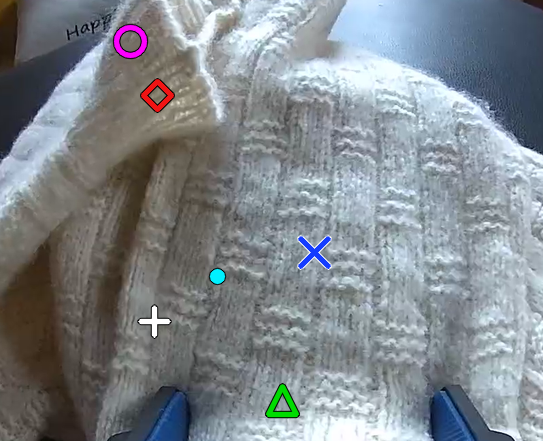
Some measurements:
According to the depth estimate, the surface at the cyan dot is 12 cm from the camera.
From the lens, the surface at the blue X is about 12 cm away.
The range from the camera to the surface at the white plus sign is 11 cm.
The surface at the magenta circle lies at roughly 12 cm from the camera.
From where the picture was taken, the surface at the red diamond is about 12 cm away.
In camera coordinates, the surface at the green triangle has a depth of 10 cm.
